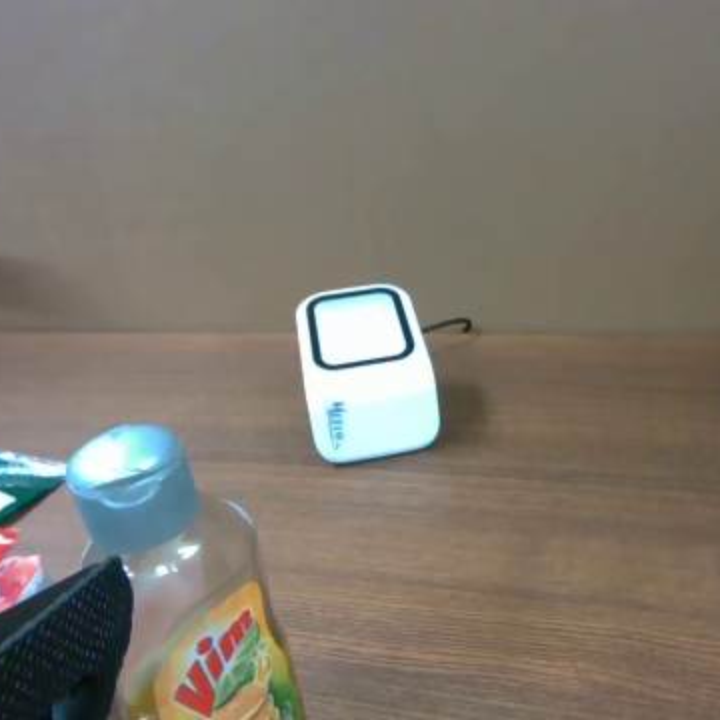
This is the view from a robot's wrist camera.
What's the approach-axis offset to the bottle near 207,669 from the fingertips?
6.3cm
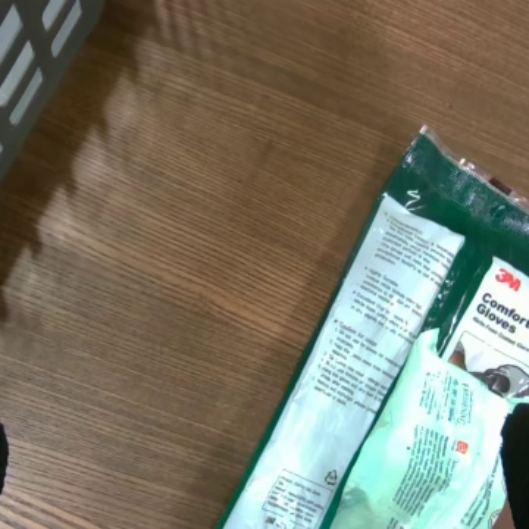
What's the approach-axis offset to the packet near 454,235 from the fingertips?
18.1cm
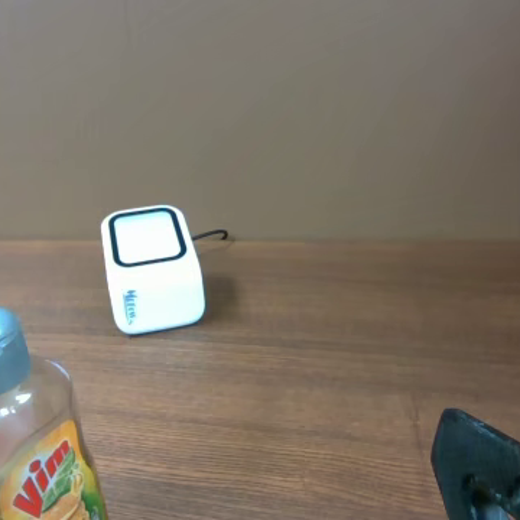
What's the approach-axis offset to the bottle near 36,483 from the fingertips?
6.3cm
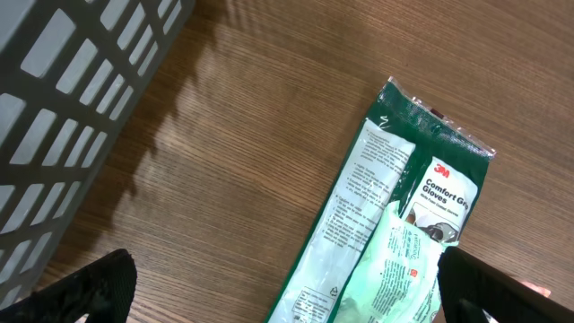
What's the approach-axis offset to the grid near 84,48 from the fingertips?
7.3cm
